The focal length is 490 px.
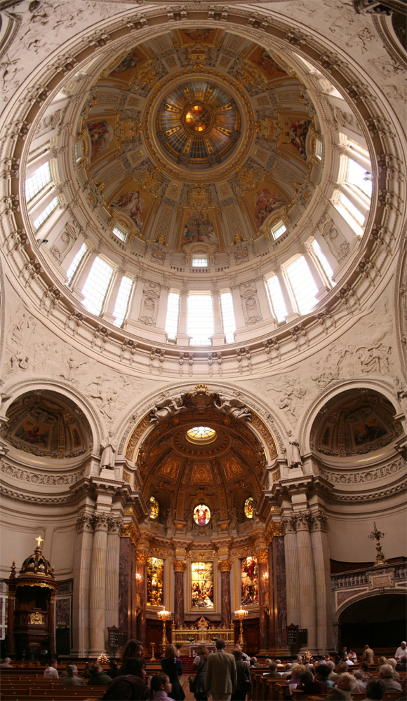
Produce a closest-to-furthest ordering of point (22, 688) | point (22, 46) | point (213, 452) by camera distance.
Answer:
point (22, 688), point (22, 46), point (213, 452)

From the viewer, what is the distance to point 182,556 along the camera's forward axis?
1224 inches

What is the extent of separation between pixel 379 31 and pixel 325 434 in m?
17.5

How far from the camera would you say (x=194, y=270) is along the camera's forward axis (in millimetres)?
33656

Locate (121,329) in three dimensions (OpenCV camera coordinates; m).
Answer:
(-4.54, -1.15, 27.30)

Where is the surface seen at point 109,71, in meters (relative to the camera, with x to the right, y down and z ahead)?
(-5.14, -15.31, 26.98)

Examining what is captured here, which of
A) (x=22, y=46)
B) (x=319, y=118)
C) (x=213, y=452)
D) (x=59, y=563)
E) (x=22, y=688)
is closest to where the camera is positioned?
(x=22, y=688)

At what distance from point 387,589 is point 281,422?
8.76 meters

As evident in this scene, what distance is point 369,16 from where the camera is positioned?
1316 centimetres

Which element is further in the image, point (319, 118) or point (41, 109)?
point (319, 118)

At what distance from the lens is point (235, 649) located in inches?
407

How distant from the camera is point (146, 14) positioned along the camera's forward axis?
16.1 m

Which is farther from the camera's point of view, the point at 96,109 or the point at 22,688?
the point at 96,109

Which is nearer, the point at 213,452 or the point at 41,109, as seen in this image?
the point at 41,109

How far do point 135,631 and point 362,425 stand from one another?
48.8ft

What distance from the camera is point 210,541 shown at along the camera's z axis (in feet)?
104

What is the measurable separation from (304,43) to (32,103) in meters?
10.1

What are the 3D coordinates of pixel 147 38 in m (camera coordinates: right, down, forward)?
(-2.43, -13.64, 21.45)

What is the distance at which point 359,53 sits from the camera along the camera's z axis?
51.7 feet

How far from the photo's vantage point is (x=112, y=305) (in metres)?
29.0

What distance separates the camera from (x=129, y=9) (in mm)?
15141

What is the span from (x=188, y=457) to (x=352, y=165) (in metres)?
19.9

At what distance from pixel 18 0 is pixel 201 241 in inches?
934
